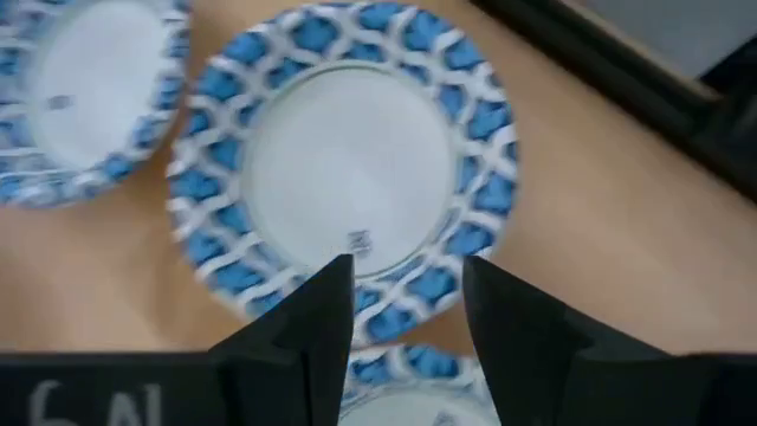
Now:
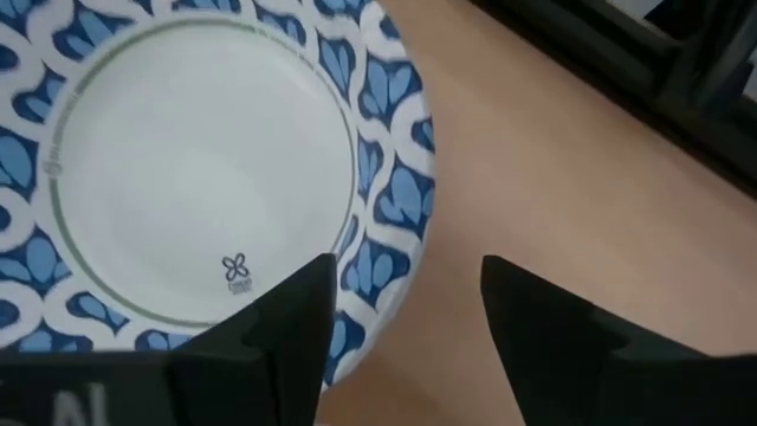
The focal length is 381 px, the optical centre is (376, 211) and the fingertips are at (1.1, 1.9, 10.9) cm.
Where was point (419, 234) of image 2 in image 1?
[503, 220]
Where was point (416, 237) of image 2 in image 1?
[501, 221]
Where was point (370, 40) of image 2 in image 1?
[479, 88]
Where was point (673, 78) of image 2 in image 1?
[709, 127]
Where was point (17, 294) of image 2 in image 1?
[226, 236]
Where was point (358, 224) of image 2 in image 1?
[456, 212]
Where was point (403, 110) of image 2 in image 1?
[498, 136]
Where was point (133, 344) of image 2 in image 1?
[287, 282]
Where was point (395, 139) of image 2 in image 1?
[489, 154]
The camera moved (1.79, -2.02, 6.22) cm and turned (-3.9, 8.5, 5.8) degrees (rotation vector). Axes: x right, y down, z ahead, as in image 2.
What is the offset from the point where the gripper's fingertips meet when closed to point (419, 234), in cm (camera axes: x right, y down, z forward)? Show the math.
Match in image 1: (503, 220)
Lens distortion: small
Without the rotation = (503, 220) rotated by (3.9, -8.5, -5.8) degrees = (442, 185)
Parallax in y = 185 - 234 = -49 px
Pixels from centre = 185 - 211 = -26 px
Depth = (focal length * move down - pixels from centre * move ahead) / parallax = (381 * (-2.02) - (-26) * 6.22) / (-49) = (-769.62 - (-161.72)) / (-49) = -607.9 / (-49) = 12.4 cm
Right of the camera = (x - centre x) * depth / focal length = (419 - 376) * 12.4 / 381 = 1.4 cm
Down from the camera = (y - centre y) * depth / focal length = (234 - 211) * 12.4 / 381 = 0.7 cm
Offset = (right, down, depth) - fingertips = (1.4, 0.7, 12.4) - (1.1, 1.9, 10.9) = (0.3, -1.2, 1.5) cm
Is that point where the fingertips would close? no
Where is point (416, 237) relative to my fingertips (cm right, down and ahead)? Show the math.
Match in image 1: (501, 221)
Lens distortion: small
Without the rotation = (501, 221) rotated by (3.9, -8.5, -5.8) degrees = (440, 186)
Parallax in y = 186 - 237 = -51 px
Pixels from centre = 186 - 211 = -25 px
Depth = (focal length * move down - pixels from centre * move ahead) / parallax = (381 * (-2.02) - (-25) * 6.22) / (-51) = (-769.62 - (-155.5)) / (-51) = -614.12 / (-51) = 12.0 cm
Right of the camera = (x - centre x) * depth / focal length = (416 - 376) * 12.0 / 381 = 1.3 cm
Down from the camera = (y - centre y) * depth / focal length = (237 - 211) * 12.0 / 381 = 0.8 cm
Offset = (right, down, depth) - fingertips = (1.3, 0.8, 12.0) - (1.1, 1.9, 10.9) = (0.2, -1.1, 1.1) cm
Is that point where the fingertips would close? maybe
